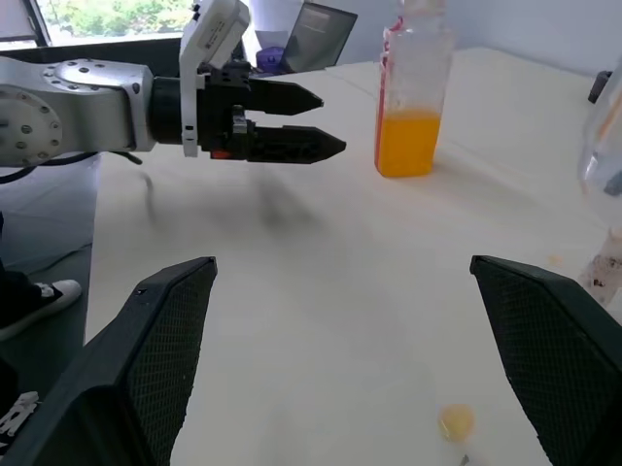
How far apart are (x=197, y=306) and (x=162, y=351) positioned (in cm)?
2.1

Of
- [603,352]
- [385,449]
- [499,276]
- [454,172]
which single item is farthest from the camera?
[454,172]

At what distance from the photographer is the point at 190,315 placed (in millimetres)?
84

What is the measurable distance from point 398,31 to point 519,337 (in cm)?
29.0

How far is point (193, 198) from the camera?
0.37 meters

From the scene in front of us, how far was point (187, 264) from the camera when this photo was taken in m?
0.09

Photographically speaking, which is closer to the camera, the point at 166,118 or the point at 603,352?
the point at 603,352

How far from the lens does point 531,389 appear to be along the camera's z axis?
77 mm

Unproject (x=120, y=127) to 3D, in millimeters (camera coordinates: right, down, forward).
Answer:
(-135, -78, 275)

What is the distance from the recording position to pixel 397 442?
0.613 ft

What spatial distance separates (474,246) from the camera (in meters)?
0.30

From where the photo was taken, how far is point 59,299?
3.915ft

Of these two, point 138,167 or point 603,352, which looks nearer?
point 603,352

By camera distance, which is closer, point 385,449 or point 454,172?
point 385,449

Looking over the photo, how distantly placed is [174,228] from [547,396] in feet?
1.00

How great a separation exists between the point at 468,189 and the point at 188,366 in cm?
34.6

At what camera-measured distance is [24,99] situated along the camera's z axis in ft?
0.79

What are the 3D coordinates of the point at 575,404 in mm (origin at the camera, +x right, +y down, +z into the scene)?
(45, 28, 65)

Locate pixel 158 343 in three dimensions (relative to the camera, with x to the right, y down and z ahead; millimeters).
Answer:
(-26, 19, 67)

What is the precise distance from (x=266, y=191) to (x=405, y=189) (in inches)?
5.21

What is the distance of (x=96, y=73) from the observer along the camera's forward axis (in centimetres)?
27.3

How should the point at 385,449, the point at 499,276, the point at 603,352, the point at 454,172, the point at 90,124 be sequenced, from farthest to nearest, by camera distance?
the point at 454,172, the point at 90,124, the point at 385,449, the point at 499,276, the point at 603,352
